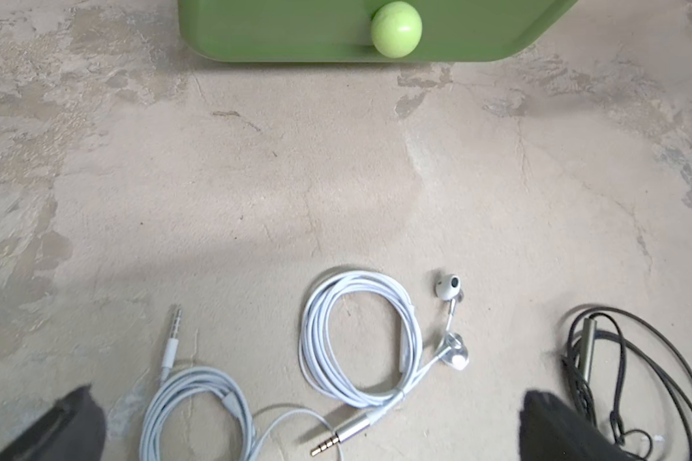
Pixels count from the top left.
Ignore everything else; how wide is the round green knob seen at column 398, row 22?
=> 0.9 inches
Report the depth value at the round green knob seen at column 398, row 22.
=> 7.7 inches
